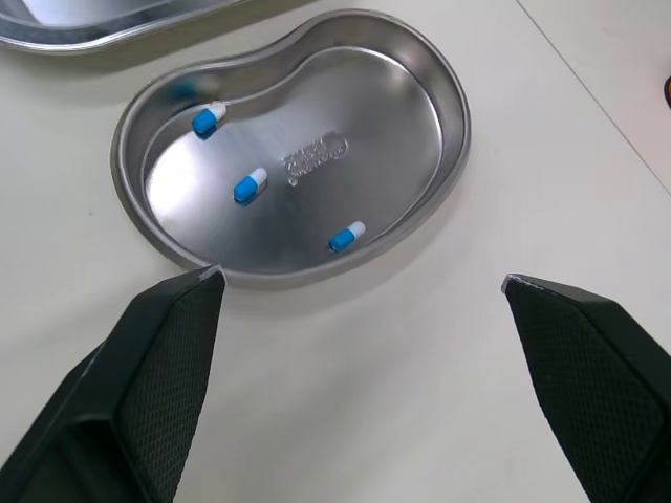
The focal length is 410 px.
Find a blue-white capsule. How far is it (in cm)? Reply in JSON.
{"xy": [354, 231], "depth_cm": 19.7}
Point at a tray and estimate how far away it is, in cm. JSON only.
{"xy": [352, 99], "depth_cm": 22.1}
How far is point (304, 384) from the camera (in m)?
0.170
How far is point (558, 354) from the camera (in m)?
0.080
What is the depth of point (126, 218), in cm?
17.8
